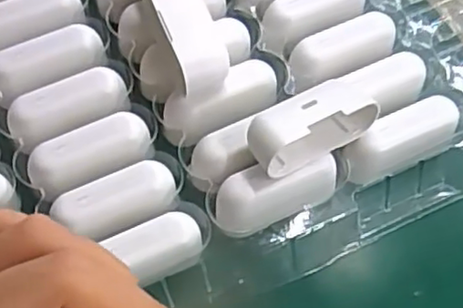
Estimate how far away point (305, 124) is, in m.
0.30
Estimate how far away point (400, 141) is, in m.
0.32
